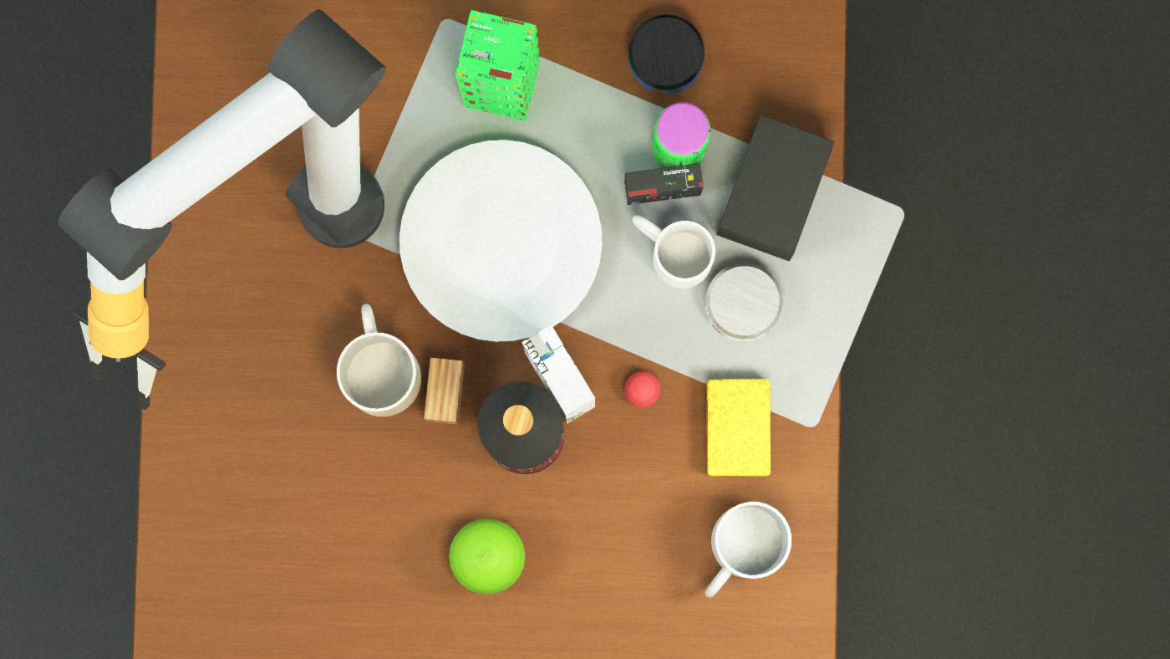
Input: If I'm looking through this camera, how far away is the can located at (744,302)? Answer in a sentence.
Output: Its depth is about 3.21 meters.
Input: What's the depth to the jar located at (680,135)? Tell me briefly.
Output: About 3.12 meters from the camera.
Input: Can you measure the spot at (677,255) to the jar located at (680,135)? Tell me briefly.
Output: 0.18 meters
